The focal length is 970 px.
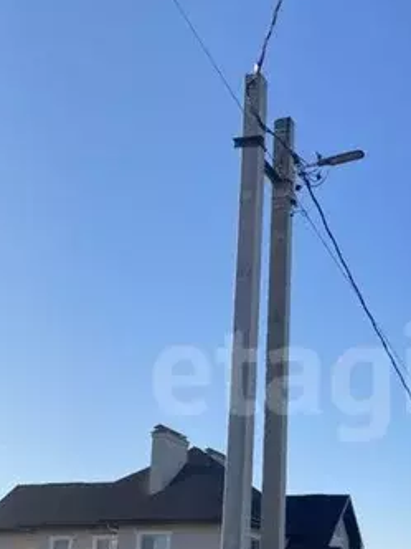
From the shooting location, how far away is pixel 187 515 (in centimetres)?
3639

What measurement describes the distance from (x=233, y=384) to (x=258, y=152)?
2.03 metres

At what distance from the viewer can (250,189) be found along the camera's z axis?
8.19 metres

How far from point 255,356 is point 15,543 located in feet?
119

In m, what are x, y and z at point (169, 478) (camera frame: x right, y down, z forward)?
(-1.49, 8.32, 39.29)

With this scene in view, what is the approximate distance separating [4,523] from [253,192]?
35722 mm

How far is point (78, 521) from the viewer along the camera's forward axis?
128ft

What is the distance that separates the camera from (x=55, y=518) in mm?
39797

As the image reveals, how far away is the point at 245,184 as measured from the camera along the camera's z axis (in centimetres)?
823

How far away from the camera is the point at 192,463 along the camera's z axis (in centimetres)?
4042

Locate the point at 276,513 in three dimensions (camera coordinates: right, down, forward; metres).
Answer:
(0.61, 2.06, 8.25)

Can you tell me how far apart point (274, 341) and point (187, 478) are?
3133 centimetres

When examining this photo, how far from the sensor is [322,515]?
3946 cm

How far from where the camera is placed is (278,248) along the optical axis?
910 cm

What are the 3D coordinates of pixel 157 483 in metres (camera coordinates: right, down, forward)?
(-1.94, 8.45, 38.97)

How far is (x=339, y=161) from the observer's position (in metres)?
9.26
